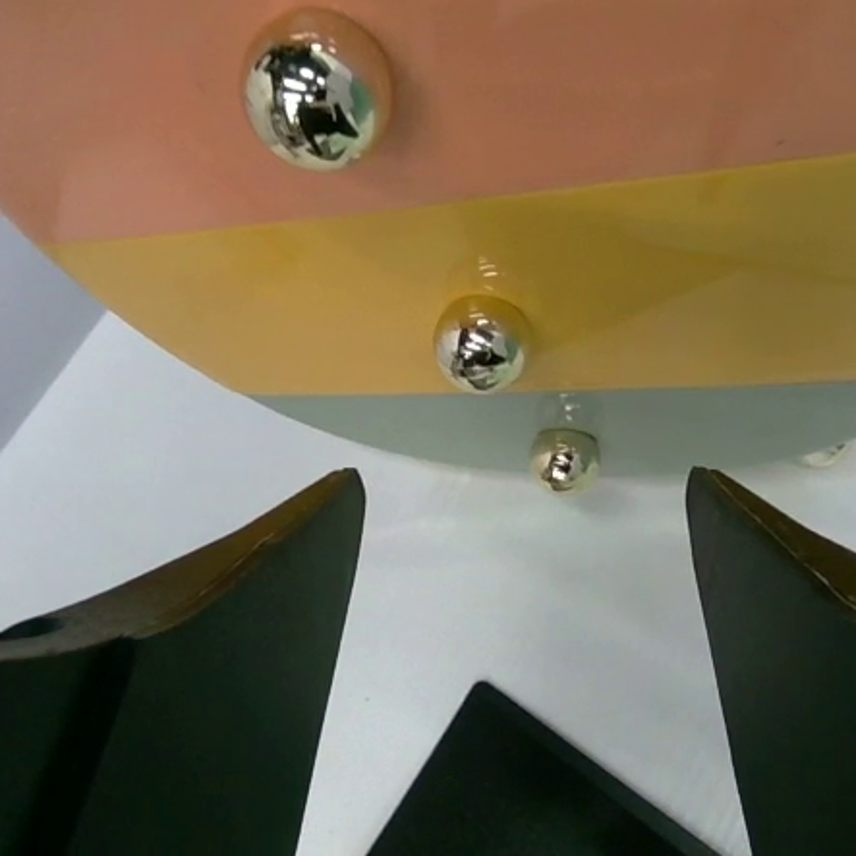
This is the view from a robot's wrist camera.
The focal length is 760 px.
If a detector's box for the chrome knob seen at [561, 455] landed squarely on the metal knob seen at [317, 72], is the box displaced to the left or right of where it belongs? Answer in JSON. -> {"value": "left"}
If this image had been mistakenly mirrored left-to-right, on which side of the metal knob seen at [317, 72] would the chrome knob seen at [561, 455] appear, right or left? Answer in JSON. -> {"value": "left"}
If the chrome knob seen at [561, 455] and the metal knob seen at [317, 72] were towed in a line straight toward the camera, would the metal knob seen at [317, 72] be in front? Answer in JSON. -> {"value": "yes"}
